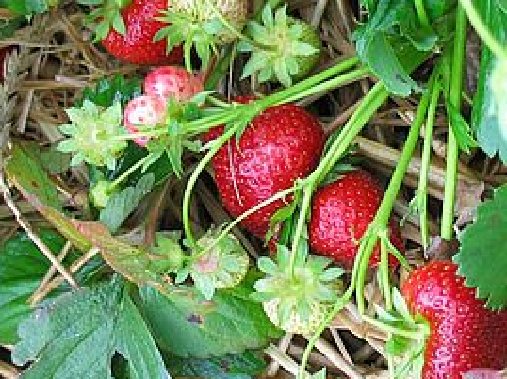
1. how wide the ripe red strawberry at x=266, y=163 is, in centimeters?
Approximately 3.6 centimeters.
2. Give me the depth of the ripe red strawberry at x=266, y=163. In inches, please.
20.9 inches, roughly.
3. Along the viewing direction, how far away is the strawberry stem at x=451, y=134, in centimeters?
51.6 centimeters or so.
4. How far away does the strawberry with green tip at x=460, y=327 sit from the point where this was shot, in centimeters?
Roughly 49.5 centimeters from the viewpoint.
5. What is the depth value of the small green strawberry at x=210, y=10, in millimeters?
It's 533 millimeters away.
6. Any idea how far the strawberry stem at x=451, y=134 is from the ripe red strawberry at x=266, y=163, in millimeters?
My estimate is 54 millimeters.
